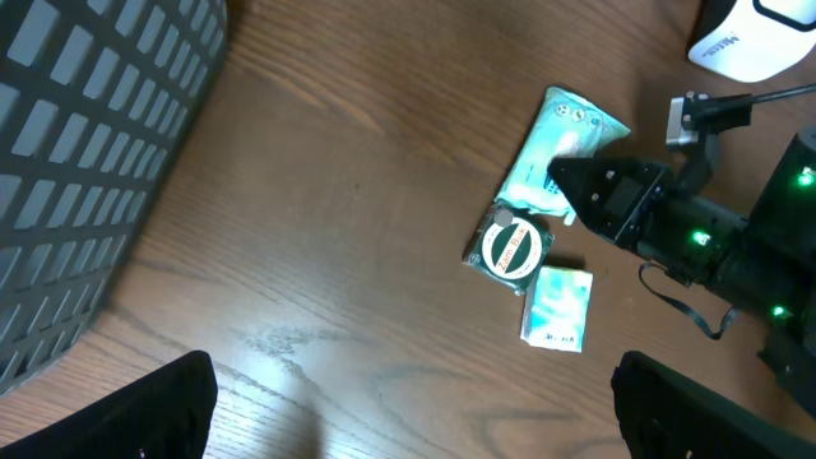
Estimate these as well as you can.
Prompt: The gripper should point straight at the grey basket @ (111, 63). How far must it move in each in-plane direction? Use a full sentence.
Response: Getting the TCP in line with the grey basket takes 15.6 cm left and 5.7 cm up.

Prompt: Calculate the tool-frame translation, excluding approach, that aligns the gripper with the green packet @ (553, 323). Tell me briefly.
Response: The gripper should go 13.0 cm right and 16.9 cm down.

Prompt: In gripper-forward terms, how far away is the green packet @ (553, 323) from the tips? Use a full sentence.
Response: Measured along the approach axis, the fingertips are short of the green packet @ (553, 323) by 23.1 cm.

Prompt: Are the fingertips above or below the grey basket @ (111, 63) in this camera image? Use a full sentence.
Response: In the camera image, the fingertips are below the grey basket @ (111, 63).

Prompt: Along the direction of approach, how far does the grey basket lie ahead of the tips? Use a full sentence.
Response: Measured along the approach axis, the fingertips are short of the grey basket by 15.8 cm.

